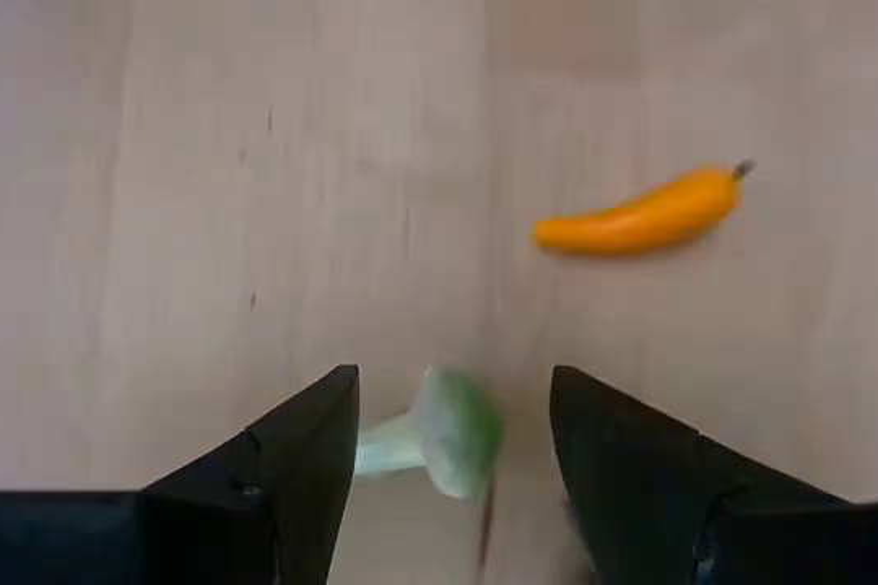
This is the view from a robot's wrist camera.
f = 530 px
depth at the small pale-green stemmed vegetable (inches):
4
